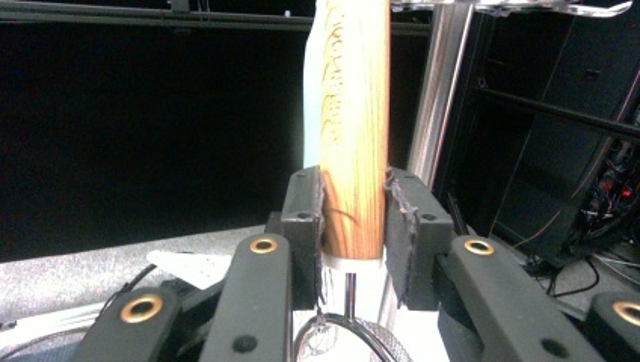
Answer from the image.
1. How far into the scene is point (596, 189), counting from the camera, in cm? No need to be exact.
About 145 cm.
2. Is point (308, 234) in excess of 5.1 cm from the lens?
Yes
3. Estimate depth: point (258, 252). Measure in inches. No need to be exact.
3 in from the camera.
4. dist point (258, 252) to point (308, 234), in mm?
Looks like 12 mm.
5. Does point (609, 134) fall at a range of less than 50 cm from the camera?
No
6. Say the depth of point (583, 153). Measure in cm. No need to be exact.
Maybe 124 cm.
